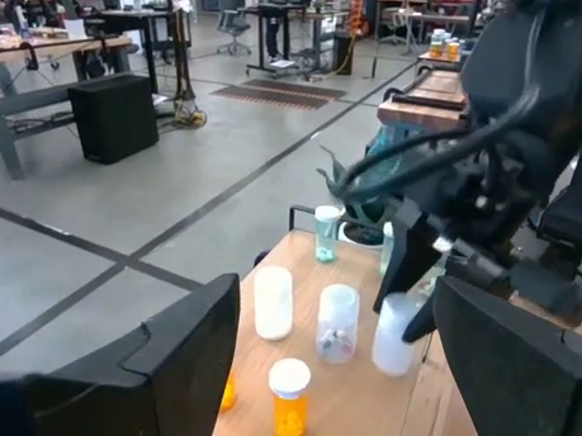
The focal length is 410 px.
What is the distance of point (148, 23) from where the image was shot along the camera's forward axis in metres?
3.854

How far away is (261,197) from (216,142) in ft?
3.820

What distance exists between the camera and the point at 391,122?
171.9 cm

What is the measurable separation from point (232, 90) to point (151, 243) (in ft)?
11.393

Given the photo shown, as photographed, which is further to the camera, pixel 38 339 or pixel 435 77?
pixel 435 77

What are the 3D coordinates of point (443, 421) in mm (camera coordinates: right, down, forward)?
(173, 232, 454)

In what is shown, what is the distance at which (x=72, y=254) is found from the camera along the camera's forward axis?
2244mm

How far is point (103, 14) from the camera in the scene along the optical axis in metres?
3.590

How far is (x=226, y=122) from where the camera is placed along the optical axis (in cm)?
426.0

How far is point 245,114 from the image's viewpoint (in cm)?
449.2

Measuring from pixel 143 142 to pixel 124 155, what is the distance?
0.722 feet

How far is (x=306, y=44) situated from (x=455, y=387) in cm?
634.5

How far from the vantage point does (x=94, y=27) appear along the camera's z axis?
11.733 ft

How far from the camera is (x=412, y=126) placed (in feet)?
5.564

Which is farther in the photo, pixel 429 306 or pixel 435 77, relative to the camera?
pixel 435 77

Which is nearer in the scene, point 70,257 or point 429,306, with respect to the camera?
point 429,306

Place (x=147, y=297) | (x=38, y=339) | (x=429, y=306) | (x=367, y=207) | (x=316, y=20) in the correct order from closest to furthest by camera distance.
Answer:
(x=429, y=306), (x=367, y=207), (x=38, y=339), (x=147, y=297), (x=316, y=20)

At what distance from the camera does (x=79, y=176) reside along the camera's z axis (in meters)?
3.101

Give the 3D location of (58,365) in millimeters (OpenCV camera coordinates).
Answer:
(-889, 567, 1592)

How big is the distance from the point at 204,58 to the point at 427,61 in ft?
16.837

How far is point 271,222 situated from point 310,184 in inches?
23.22

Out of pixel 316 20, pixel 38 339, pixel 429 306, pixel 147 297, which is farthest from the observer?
pixel 316 20

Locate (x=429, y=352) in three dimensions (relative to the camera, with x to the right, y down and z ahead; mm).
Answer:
(187, 183, 543)
